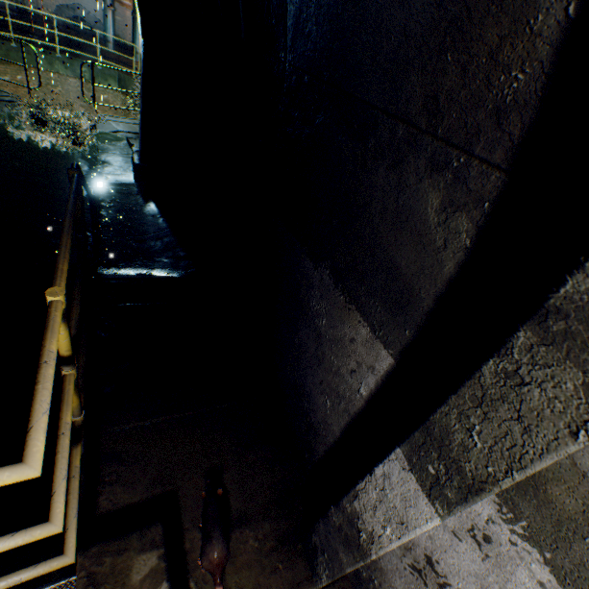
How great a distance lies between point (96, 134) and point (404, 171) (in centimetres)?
941

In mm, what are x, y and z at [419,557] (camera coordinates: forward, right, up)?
(1423, 581, -1223)

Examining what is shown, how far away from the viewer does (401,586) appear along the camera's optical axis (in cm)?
153

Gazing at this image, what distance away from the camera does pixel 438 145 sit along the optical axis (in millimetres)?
1156

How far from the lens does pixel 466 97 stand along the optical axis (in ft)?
3.33

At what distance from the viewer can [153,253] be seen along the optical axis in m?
4.87

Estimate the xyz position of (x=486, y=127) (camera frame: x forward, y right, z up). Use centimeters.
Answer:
(98, 62, 54)

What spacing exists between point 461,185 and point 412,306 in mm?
527

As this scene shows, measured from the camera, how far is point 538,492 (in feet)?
3.22

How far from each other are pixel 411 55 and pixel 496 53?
0.37 m

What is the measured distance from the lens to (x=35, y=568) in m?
1.35

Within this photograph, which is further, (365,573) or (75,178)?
(75,178)

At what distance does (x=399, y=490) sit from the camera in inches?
48.1

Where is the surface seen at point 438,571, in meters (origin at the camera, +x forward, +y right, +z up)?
(1.33, 0.63, -1.20)

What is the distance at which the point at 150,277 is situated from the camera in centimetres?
425

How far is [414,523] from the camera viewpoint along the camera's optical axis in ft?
3.82

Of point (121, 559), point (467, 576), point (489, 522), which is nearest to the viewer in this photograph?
point (489, 522)

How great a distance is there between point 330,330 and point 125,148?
825 centimetres

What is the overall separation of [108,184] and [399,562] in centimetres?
729

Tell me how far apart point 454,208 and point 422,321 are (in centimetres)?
48

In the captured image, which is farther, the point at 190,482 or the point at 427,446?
the point at 190,482

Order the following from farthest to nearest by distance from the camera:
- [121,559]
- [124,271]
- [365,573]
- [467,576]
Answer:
1. [124,271]
2. [365,573]
3. [121,559]
4. [467,576]

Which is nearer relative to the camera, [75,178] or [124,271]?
[75,178]
